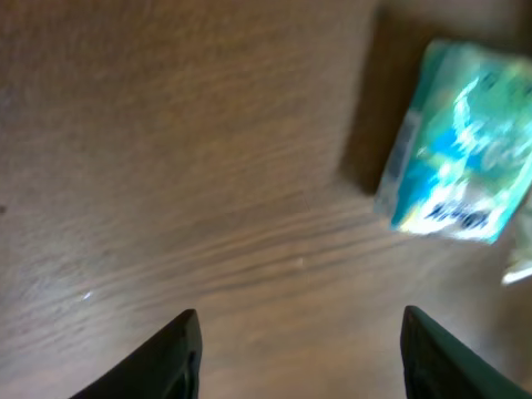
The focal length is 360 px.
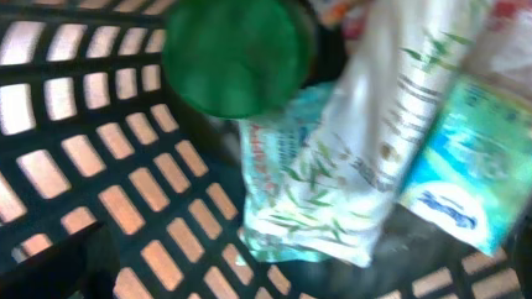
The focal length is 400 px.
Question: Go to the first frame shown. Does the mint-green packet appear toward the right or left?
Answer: Right

